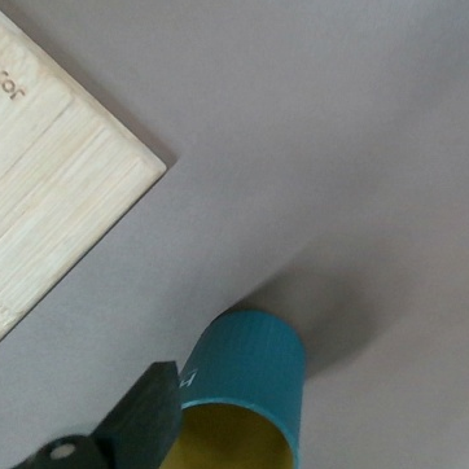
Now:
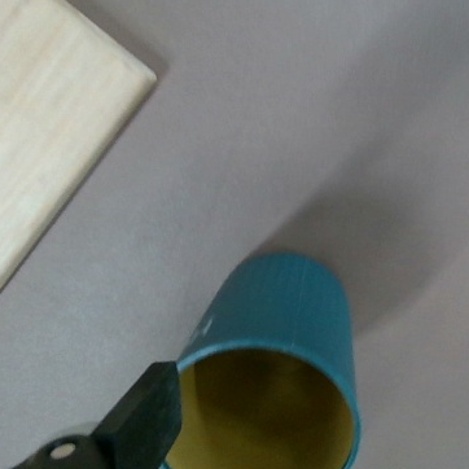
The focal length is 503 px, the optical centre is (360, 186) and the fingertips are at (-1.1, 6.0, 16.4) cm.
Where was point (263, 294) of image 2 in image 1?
[235, 354]
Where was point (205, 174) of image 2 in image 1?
[197, 243]
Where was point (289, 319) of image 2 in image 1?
[253, 380]
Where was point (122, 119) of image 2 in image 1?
[135, 200]
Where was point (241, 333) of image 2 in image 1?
[216, 392]
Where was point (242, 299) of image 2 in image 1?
[219, 357]
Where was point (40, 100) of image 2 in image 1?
[73, 182]
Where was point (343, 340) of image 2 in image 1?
[293, 395]
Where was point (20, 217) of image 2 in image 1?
[45, 268]
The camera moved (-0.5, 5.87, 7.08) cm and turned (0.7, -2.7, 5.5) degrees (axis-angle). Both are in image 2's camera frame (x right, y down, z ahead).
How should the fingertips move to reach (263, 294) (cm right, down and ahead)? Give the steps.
Match in image 1: (235, 354)
Lens distortion: small
Without the rotation = (235, 354) rotated by (-0.7, 2.7, -5.5) degrees = (276, 369)
Parallax in y = 369 - 294 = 75 px
Pixels from centre = 369 - 186 = 183 px
Depth = (focal length * move down - pixels from centre * move ahead) / parallax = (503 * 5.87 - 183 * 7.08) / 75 = (2952.61 - 1295.64) / 75 = 1656.97 / 75 = 22.1 cm
Right of the camera = (x - centre x) * depth / focal length = (263 - 360) * 22.1 / 503 = -4.3 cm
Down from the camera = (y - centre y) * depth / focal length = (294 - 186) * 22.1 / 503 = 4.7 cm
Offset = (right, down, depth) - fingertips = (-4.3, 4.7, 22.1) - (-1.1, 6.0, 16.4) = (-3.2, -1.3, 5.7) cm
Would the fingertips close on that exact spot? no
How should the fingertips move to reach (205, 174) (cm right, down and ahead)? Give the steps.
Match in image 1: (197, 243)
Lens distortion: small
Without the rotation = (197, 243) rotated by (-0.7, 2.7, -5.5) degrees = (229, 262)
Parallax in y = 262 - 174 = 88 px
Pixels from centre = 262 - 186 = 76 px
Depth = (focal length * move down - pixels from centre * move ahead) / parallax = (503 * 5.87 - 76 * 7.08) / 88 = (2952.61 - 538.08) / 88 = 2414.53 / 88 = 27.4 cm
Right of the camera = (x - centre x) * depth / focal length = (205 - 360) * 27.4 / 503 = -8.4 cm
Down from the camera = (y - centre y) * depth / focal length = (174 - 186) * 27.4 / 503 = -0.7 cm
Offset = (right, down, depth) - fingertips = (-8.4, -0.7, 27.4) - (-1.1, 6.0, 16.4) = (-7.3, -6.7, 11.0) cm
Would the fingertips close on that exact spot? no
